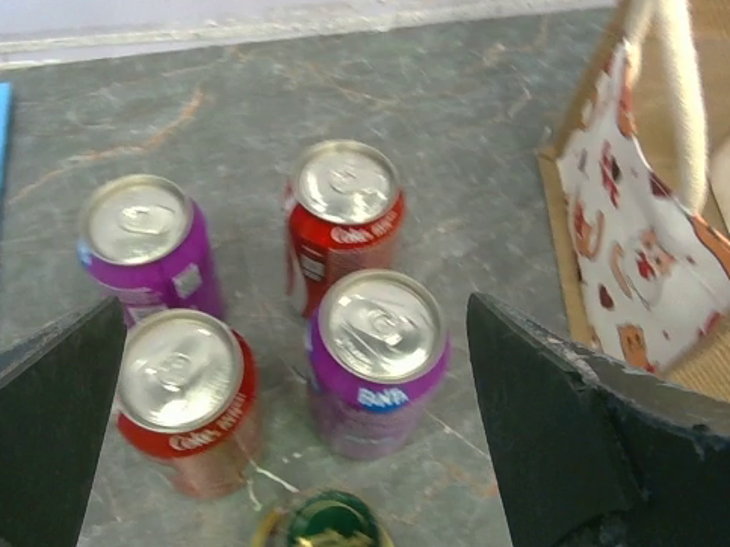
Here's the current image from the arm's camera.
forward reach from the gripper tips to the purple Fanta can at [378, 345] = 4 cm
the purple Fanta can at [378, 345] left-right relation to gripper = right
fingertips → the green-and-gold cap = 6 cm
